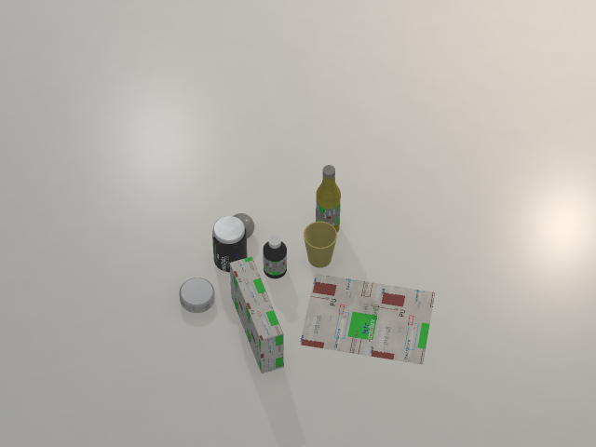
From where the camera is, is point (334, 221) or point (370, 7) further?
point (370, 7)

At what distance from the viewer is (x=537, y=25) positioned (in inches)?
192.06

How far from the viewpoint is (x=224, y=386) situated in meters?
4.198

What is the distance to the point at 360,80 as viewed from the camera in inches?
187.41

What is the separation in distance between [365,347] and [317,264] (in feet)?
0.847

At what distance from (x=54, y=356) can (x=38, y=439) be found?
225mm

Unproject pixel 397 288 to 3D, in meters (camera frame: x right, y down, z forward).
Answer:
(0.242, 0.158, 4.365)

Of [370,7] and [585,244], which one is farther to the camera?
[370,7]

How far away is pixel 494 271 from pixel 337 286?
38.8 cm

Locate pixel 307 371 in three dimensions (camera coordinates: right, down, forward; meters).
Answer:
(0.023, 0.349, 4.225)

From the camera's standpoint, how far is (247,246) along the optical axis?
4439 millimetres

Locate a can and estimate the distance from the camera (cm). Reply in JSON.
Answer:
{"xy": [196, 295], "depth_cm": 430.9}

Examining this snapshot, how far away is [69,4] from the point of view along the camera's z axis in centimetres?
492.2

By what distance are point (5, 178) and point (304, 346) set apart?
915mm

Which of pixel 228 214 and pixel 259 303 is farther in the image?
pixel 228 214

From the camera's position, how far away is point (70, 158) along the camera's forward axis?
4601 millimetres

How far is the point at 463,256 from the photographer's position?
4421 mm

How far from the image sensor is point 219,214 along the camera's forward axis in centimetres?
449.6
